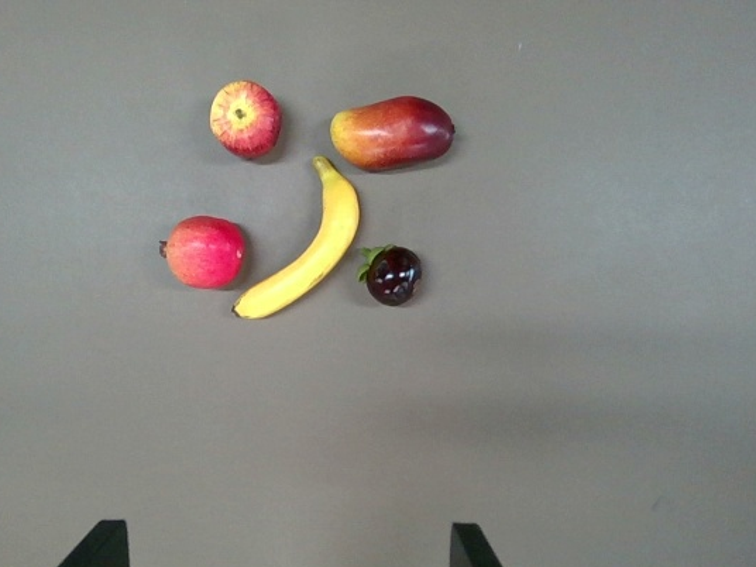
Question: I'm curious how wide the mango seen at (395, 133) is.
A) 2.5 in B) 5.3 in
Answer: A) 2.5 in

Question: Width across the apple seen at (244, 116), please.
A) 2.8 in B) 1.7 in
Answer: A) 2.8 in

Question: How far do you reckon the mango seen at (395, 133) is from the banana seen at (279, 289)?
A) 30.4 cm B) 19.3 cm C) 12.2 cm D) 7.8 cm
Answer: B) 19.3 cm

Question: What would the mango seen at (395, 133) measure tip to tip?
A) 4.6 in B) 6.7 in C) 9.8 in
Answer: A) 4.6 in

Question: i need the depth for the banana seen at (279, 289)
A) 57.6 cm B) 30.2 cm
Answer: A) 57.6 cm

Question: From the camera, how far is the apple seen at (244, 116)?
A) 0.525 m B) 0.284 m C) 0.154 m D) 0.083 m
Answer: A) 0.525 m

